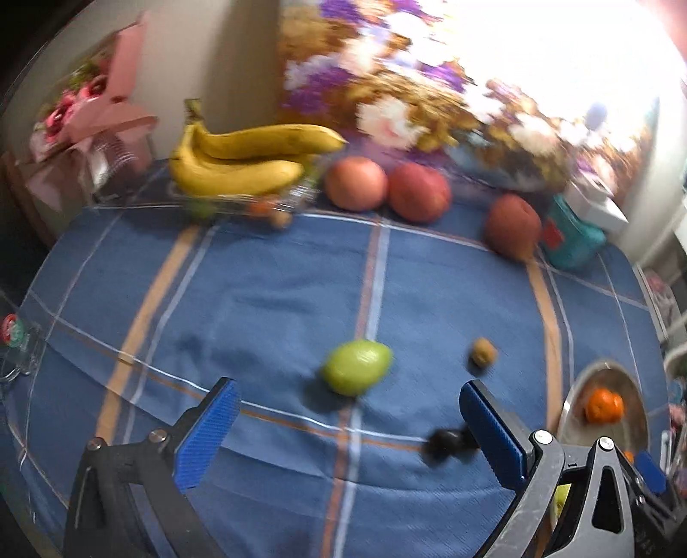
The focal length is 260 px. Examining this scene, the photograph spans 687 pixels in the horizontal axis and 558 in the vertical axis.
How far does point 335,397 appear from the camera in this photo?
0.638ft

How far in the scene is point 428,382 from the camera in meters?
0.205

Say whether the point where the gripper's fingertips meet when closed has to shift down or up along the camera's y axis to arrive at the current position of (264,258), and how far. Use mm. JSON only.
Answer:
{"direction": "up", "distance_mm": 80}

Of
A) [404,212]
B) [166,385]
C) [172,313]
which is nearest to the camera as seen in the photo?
[166,385]

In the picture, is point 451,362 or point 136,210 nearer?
point 451,362

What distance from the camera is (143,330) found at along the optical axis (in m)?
0.207

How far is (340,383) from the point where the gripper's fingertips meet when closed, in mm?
52

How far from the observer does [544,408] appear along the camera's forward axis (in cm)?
19.0

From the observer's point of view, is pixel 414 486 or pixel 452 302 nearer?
pixel 414 486

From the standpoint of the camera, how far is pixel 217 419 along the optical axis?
8.4 centimetres

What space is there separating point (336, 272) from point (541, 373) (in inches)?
9.28

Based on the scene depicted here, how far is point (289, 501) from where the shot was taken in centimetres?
14.9

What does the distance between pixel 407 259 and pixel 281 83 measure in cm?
28.0

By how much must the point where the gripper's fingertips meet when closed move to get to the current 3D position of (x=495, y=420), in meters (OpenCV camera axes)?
(0.053, 0.007, -0.055)

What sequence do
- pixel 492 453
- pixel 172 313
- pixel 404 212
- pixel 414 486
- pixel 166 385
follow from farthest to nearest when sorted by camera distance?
pixel 404 212 > pixel 172 313 > pixel 166 385 > pixel 414 486 > pixel 492 453

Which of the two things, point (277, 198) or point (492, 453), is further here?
point (277, 198)

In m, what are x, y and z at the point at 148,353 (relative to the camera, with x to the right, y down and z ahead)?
(-0.189, 0.050, 0.195)

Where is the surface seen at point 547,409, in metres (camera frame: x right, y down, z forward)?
(0.199, 0.107, 0.189)

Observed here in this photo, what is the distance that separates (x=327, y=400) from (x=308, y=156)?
25.7cm

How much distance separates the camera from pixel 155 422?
164mm

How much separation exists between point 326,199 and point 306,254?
95 mm

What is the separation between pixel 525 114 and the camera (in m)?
0.218

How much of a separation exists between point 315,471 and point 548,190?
45.5 cm

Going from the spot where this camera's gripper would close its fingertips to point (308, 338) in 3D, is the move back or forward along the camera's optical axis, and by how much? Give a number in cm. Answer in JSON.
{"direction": "forward", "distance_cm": 8.8}

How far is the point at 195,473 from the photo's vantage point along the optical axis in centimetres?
6.2

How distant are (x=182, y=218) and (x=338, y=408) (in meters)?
0.309

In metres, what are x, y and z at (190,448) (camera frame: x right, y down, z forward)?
(-0.049, 0.046, 0.062)
